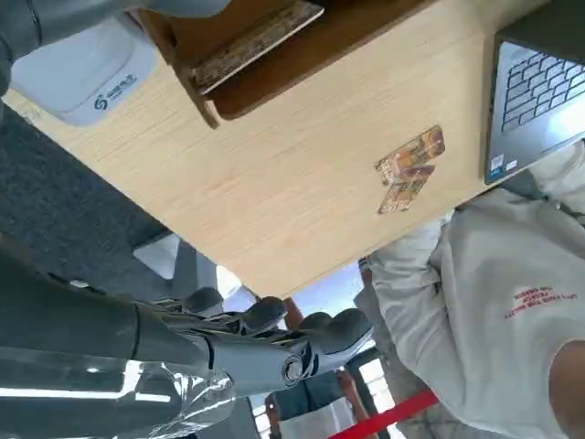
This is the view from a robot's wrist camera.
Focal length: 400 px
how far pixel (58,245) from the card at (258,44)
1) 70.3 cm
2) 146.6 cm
2
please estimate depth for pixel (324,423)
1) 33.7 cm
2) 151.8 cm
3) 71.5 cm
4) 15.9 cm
2
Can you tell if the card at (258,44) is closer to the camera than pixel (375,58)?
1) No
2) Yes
2
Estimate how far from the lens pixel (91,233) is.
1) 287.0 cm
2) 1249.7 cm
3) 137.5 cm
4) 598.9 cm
3
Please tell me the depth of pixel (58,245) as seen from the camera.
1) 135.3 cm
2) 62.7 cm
1
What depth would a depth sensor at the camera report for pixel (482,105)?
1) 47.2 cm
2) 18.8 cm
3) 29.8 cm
1
